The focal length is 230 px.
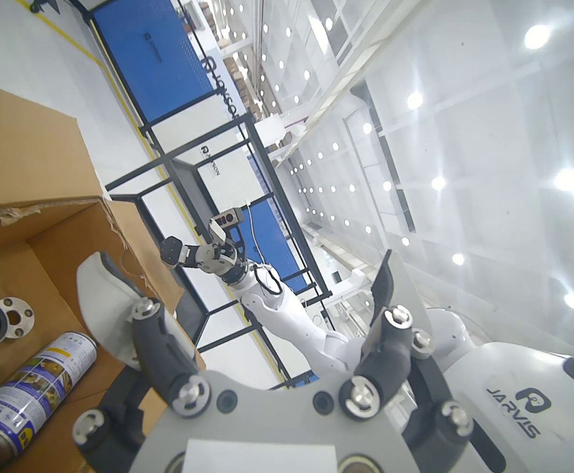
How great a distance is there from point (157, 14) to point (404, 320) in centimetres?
395.0

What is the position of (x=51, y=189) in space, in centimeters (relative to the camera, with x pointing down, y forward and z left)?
(-5.6, 24.0, 27.9)

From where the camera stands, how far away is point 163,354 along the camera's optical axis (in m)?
0.06

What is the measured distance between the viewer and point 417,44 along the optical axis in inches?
136.63

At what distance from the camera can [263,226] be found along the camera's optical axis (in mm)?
3211

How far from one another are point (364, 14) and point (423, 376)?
514.2 cm

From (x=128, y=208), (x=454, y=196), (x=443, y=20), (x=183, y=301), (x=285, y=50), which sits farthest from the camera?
(x=285, y=50)

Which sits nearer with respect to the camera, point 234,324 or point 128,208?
point 128,208

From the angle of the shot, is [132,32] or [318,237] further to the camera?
[318,237]

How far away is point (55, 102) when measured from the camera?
1.41 meters

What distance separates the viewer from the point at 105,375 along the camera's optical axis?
27.6cm

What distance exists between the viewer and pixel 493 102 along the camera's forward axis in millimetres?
3539

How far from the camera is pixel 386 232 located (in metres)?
5.79

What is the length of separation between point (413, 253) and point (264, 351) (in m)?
4.17

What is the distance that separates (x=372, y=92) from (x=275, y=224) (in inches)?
134.58

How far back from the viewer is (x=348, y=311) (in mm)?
6079

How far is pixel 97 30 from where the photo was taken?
2.41 meters

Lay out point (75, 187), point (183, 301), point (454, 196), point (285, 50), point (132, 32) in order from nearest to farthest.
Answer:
1. point (75, 187)
2. point (183, 301)
3. point (132, 32)
4. point (454, 196)
5. point (285, 50)

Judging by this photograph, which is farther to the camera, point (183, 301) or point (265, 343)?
point (265, 343)

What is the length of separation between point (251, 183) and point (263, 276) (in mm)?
2769

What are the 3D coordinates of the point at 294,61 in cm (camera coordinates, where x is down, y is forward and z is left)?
(-412.0, 526.2, -18.7)

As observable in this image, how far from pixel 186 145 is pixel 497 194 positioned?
17.239ft

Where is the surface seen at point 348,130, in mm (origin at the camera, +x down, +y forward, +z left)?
(-2408, 5192, -1396)
